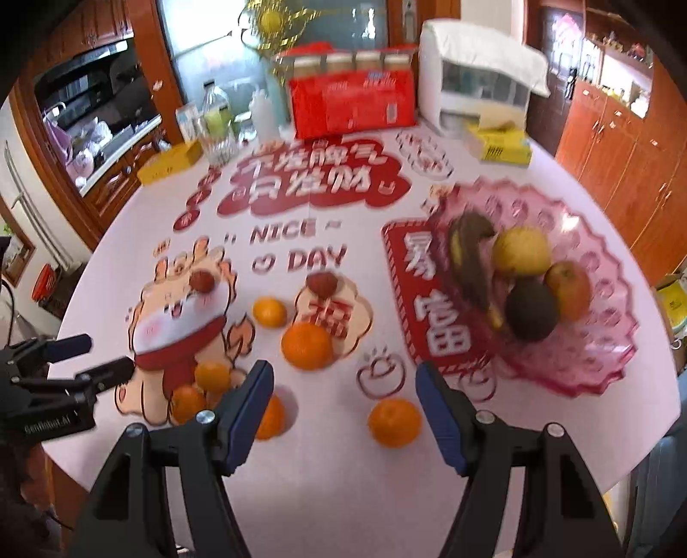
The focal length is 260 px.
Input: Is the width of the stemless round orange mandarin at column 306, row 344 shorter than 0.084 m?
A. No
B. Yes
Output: B
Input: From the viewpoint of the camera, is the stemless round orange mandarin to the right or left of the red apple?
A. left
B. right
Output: A
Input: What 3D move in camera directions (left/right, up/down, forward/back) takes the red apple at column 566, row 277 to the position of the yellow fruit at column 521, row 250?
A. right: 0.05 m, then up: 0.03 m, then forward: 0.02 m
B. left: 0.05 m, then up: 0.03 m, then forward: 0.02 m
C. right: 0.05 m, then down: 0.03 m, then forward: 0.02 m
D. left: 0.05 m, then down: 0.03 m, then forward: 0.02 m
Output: B
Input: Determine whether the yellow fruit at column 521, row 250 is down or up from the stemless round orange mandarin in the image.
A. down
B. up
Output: B
